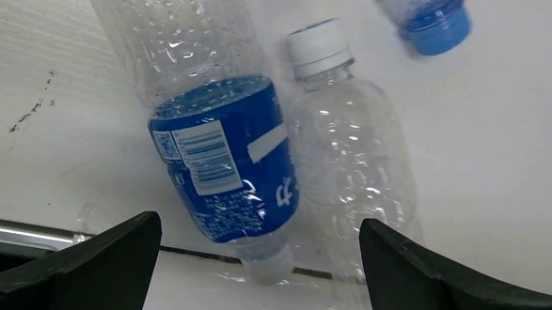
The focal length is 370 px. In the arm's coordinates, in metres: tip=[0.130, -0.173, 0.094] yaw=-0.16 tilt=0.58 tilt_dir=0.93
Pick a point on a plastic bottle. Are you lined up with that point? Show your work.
Plastic bottle: at (346, 137)
Going straight down, the gripper lands at: (243, 198)
Gap right in the image ≈ 0.081 m
Gap up in the image ≈ 0.009 m
Image right, in the arm's axes = (cos(yaw), sin(yaw)) = (cos(-0.16), sin(-0.16)) = (0.987, -0.159)
Image up, in the arm's axes = (-sin(yaw), cos(yaw)) = (0.159, 0.987)
Move = gap right × image right + gap up × image up = 0.081 × (0.987, -0.159) + 0.009 × (0.159, 0.987) = (0.081, -0.004) m
Target = tip + move = (0.130, -0.173) + (0.081, -0.004) = (0.211, -0.177) m
Distance to move = √(0.081² + (-0.004)²) = 0.081 m
Lined up (within 0.02 m)? 0.081 ≥ 0.02, so no
